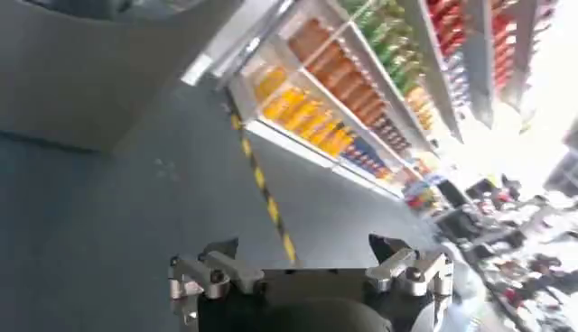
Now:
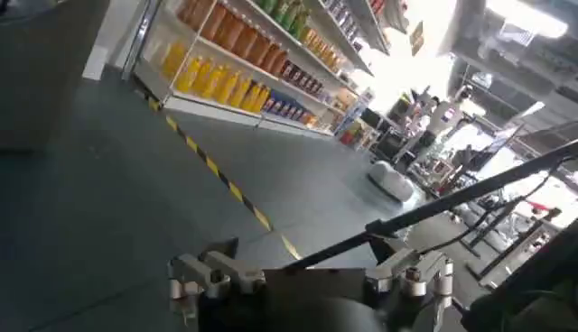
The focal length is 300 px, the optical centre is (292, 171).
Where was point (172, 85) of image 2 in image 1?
[260, 108]
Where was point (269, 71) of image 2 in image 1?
[361, 119]
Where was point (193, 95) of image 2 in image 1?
[277, 123]
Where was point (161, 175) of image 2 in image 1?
[216, 208]
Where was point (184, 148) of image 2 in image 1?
[250, 179]
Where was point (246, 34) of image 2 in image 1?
[350, 77]
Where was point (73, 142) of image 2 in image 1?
[142, 148]
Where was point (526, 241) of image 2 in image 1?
out of view
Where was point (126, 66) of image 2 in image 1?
[223, 77]
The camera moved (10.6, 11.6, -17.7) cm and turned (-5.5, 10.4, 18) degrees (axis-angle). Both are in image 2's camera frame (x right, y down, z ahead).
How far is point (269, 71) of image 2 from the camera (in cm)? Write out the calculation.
Same point in image 1: (361, 119)
Lens distortion: small
With the camera's turn undone = (361, 119) rotated by (5.5, -10.4, -18) degrees = (283, 80)
Parallax in x = 283 - 269 = 14 px
Pixels from centre = 283 - 292 = -9 px
Depth = (focal length × move right - pixels from centre × move ahead) / parallax = (300 × 10.6 - (-9) × (-17.7)) / 14 = (3180 - 159.3) / 14 = 3020.7 / 14 = 215.8 cm
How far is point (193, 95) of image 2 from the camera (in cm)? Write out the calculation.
Same point in image 1: (277, 123)
Lens distortion: small
With the camera's turn undone = (277, 123) rotated by (5.5, -10.4, -18) degrees = (202, 108)
Parallax in y = 108 - 95 = 13 px
Pixels from centre = 108 - 171 = -63 px
Depth = (focal length × move down - pixels from centre × move ahead) / parallax = (300 × 11.6 - (-63) × (-17.7)) / 13 = (3480 - 1115.1) / 13 = 2364.9 / 13 = 181.9 cm
